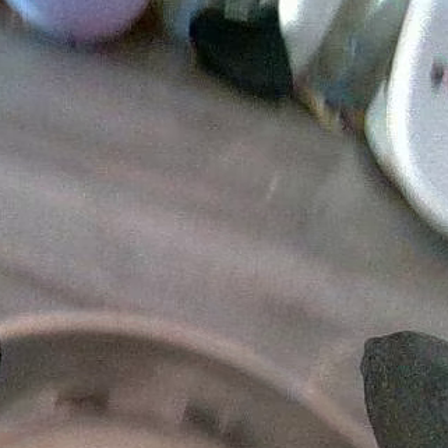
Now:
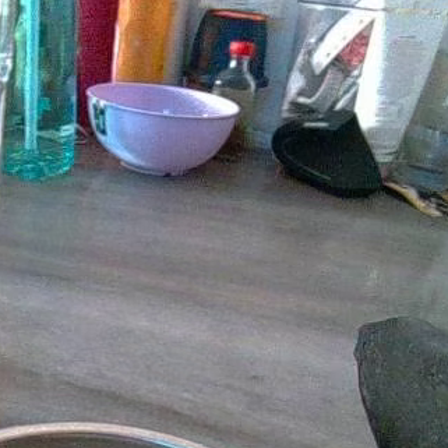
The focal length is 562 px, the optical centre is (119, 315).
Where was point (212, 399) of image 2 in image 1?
[79, 271]
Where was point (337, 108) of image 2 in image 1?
[260, 3]
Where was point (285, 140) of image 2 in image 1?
[203, 25]
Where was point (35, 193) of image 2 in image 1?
out of view
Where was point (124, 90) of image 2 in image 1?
out of view
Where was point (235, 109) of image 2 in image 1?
out of view
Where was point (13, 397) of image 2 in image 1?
out of view
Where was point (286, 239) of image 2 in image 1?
[187, 128]
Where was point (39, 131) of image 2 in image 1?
out of view
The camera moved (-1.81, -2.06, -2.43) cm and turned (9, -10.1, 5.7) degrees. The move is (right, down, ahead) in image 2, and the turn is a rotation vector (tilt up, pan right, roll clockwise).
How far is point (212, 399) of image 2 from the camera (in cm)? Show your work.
Match in image 1: (79, 271)
Lens distortion: small
With the camera's turn undone = (79, 271) rotated by (-9, 10.1, -5.7) degrees = (179, 359)
Disparity in y = 359 - 399 = -40 px
Pixels from centre = 359 - 315 = 44 px
Depth = (focal length * move down - pixels from centre * move ahead) / disparity = (562 * (-2.06) - 44 * (-2.43)) / (-40) = (-1157.72 - (-106.92)) / (-40) = -1050.8 / (-40) = 26.3 cm
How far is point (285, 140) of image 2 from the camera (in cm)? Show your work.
Match in image 1: (203, 25)
Lens distortion: small
With the camera's turn undone = (203, 25) rotated by (-9, 10.1, -5.7) degrees = (274, 110)
Disparity in y = 110 - 140 = -30 px
Pixels from centre = 110 - 315 = -205 px
Depth = (focal length * move down - pixels from centre * move ahead) / disparity = (562 * (-2.06) - (-205) * (-2.43)) / (-30) = (-1157.72 - 498.15) / (-30) = -1655.87 / (-30) = 55.2 cm
